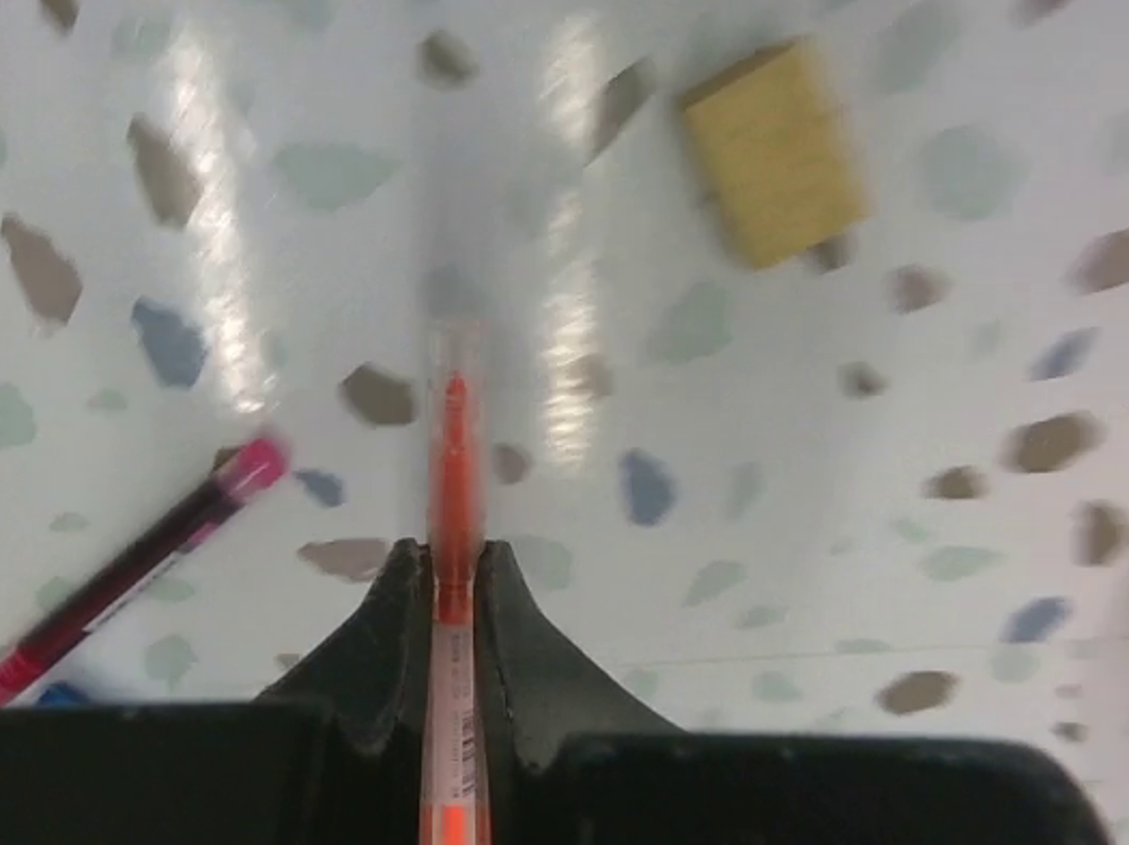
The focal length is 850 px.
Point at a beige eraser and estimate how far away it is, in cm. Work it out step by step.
Position in the image: (762, 121)
Opposite edges: (739, 62), (816, 245)
Size in pixels = sqrt((816 - 739)^2 + (245 - 62)^2) = 199 px
True size: about 3.4 cm
Depth = focal length * true size / size in pixels = 850 * 3.4 / 199 = 14.5 cm
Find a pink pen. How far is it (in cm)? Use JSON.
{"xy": [261, 461], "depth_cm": 17.4}
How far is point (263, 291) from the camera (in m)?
0.161
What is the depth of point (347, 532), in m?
0.186
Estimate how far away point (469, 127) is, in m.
0.149
